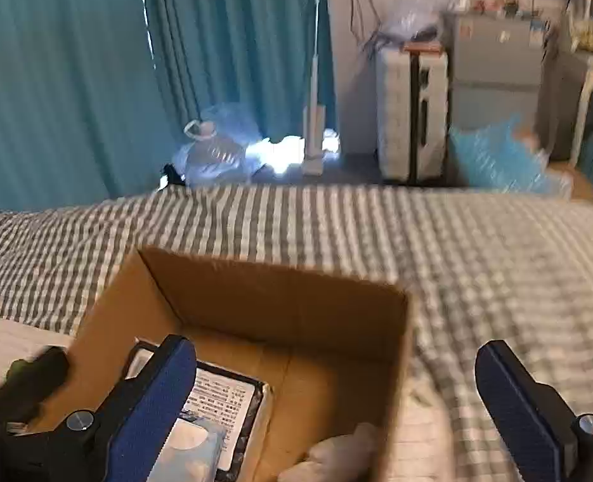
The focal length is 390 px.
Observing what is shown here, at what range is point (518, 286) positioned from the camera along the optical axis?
33.6 cm

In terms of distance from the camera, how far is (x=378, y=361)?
11.64 inches

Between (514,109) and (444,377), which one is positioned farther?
(514,109)

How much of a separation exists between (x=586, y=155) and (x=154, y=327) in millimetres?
1848

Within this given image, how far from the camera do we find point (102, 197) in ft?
5.05

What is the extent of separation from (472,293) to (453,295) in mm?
19

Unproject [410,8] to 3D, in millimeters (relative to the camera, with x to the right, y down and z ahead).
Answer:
(455, -976, 1381)

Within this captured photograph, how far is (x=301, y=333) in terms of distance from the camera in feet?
1.01

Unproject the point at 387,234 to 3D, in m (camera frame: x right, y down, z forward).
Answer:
(0.104, -0.008, 0.443)

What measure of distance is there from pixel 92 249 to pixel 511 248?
0.52 m

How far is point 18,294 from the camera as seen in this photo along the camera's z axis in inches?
17.53

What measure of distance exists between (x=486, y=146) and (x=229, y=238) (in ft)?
3.68

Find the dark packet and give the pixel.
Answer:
[236, 398]

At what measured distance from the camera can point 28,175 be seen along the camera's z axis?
111.8cm

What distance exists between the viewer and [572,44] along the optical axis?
1244mm

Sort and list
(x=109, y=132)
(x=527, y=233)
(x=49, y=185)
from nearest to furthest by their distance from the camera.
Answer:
(x=527, y=233) → (x=49, y=185) → (x=109, y=132)

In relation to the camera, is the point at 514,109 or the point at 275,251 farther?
the point at 514,109

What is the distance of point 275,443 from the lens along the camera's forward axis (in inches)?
10.86
